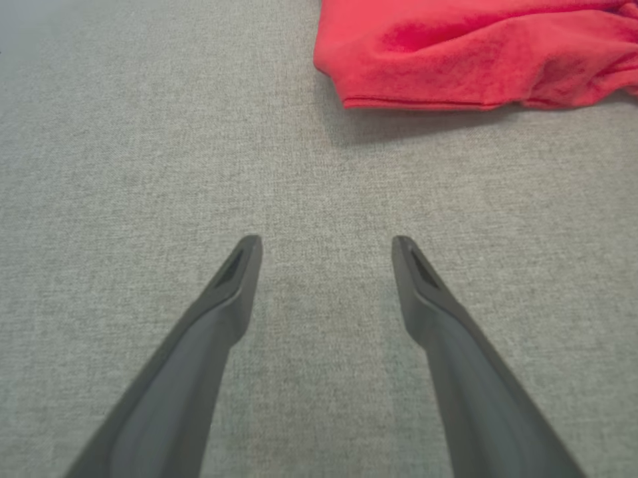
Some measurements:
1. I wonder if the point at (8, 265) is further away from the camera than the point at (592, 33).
No.
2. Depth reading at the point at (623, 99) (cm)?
15.9 cm.
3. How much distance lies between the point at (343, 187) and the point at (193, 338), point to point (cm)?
9.3 cm.
